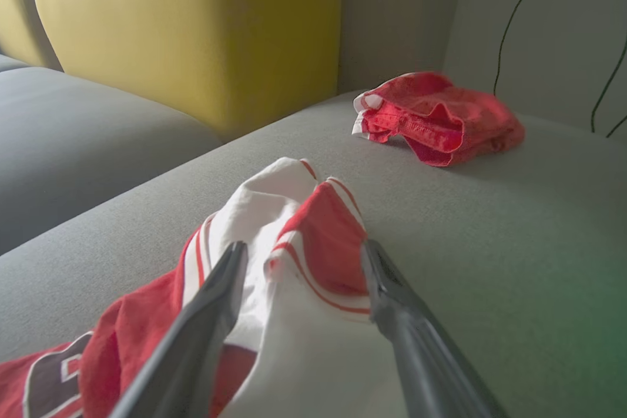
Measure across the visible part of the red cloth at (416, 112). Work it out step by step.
Actual size ≈ 17.3 cm
Edges: (365, 92), (508, 148)
Apparent size = √((508 − 365)² + (148 − 92)²) = 154 px
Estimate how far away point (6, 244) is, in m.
0.363
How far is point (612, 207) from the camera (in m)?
0.253
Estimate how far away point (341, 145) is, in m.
0.345
